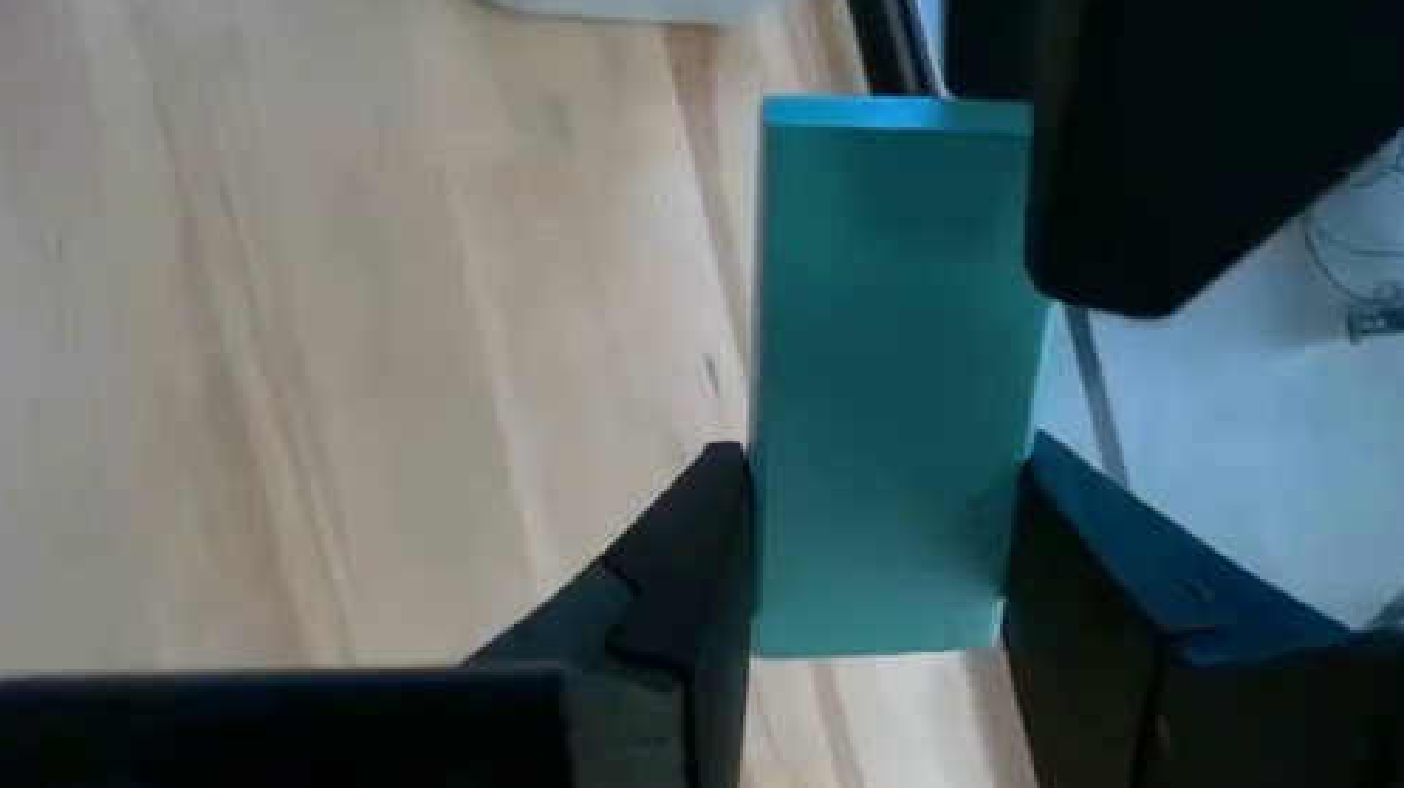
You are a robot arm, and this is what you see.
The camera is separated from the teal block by 8.7 cm.
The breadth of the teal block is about 2.8 cm.
